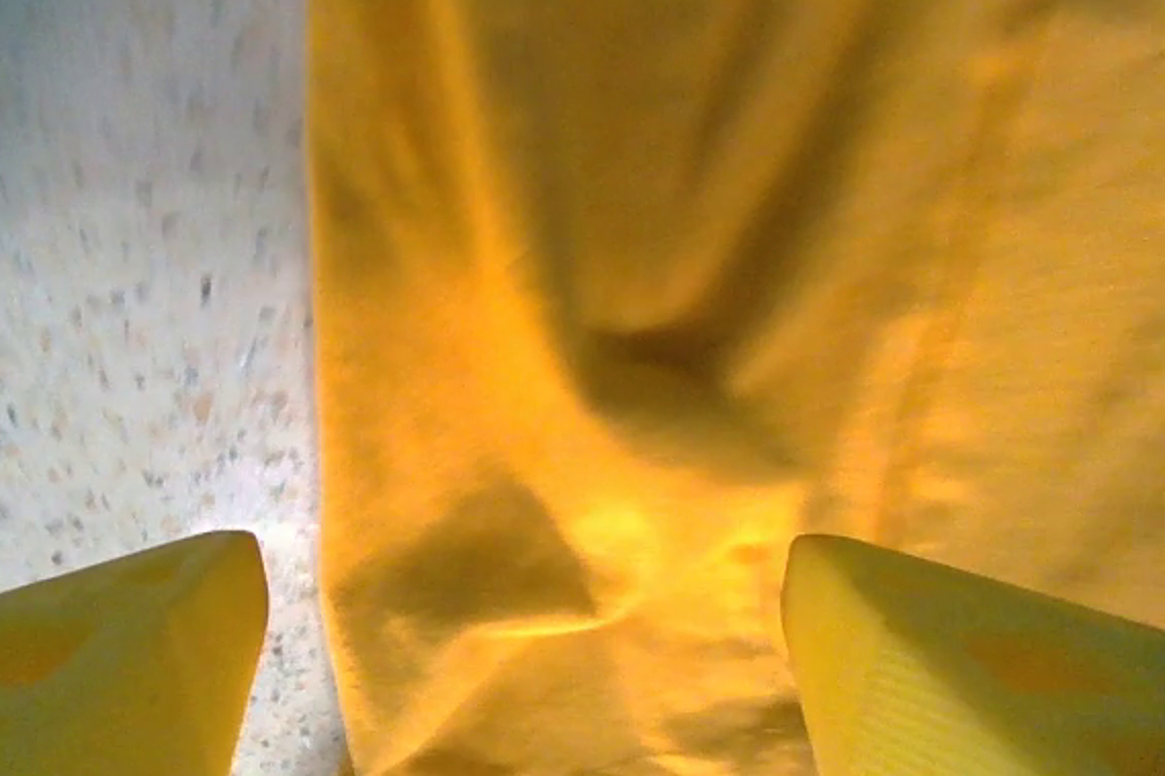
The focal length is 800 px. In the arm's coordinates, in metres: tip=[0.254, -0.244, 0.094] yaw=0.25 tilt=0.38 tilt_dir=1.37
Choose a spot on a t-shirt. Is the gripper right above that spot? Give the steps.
T-shirt: at (674, 187)
Spot straight below the gripper: (462, 404)
Offset right in the picture ≈ 0.043 m
Offset up in the picture ≈ 0.045 m
Picture right, in the arm's axes = (cos(yaw), sin(yaw)) = (cos(0.25), sin(0.25)) = (0.969, 0.247)
Picture up, in the arm's axes = (-sin(yaw), cos(yaw)) = (-0.247, 0.969)
Move = offset right * picture right + offset up * picture up = 0.043 * (0.969, 0.247) + 0.045 * (-0.247, 0.969) = (0.031, 0.054) m
Goal = tip + move = (0.254, -0.244) + (0.031, 0.054) = (0.285, -0.190) m
Length of the move = sqrt(0.031^2 + 0.054^2) = 0.062 m
Lined up (within 0.02 m)? 0.062 >= 0.02, so no
